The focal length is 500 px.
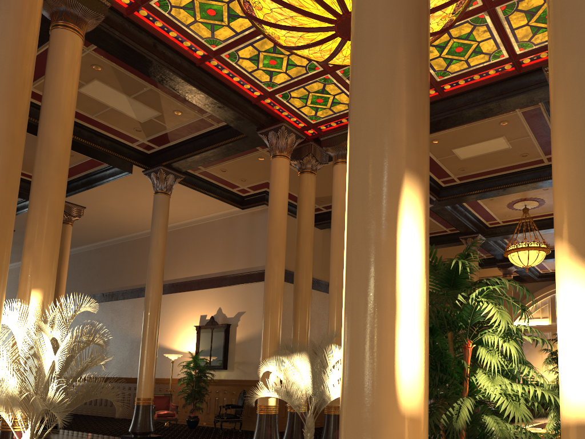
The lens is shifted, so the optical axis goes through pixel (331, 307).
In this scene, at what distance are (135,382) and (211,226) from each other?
5713 mm

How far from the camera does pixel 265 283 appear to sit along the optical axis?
28.6ft

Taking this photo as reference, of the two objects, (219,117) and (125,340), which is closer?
(219,117)

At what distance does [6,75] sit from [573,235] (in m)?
5.04

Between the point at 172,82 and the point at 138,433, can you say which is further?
the point at 138,433

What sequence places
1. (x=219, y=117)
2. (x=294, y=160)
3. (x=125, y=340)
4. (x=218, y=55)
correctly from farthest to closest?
(x=125, y=340) → (x=294, y=160) → (x=219, y=117) → (x=218, y=55)

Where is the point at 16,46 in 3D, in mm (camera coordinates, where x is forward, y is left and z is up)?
(4502, 2892, 2369)

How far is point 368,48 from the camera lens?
6.77 feet

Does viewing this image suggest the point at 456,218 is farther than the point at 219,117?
Yes

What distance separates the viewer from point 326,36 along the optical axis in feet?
20.5

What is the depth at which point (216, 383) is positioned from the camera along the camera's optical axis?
14123 mm

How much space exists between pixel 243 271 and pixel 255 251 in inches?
26.2

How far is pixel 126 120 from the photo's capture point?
31.3 ft

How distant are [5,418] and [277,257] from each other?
192 inches

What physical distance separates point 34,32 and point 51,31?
4.49 feet

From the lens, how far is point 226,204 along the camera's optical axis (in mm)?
14358

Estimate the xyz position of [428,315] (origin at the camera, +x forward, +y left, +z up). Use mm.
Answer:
(1984, -386, -29)

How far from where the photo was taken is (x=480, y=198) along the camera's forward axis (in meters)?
12.4

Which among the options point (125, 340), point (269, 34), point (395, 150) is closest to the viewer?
point (395, 150)

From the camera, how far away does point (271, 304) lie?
28.2ft

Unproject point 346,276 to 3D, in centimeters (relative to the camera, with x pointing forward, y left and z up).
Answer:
(201, -6, 13)

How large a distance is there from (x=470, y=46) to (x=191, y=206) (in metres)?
9.55

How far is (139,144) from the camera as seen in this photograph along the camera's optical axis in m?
10.5
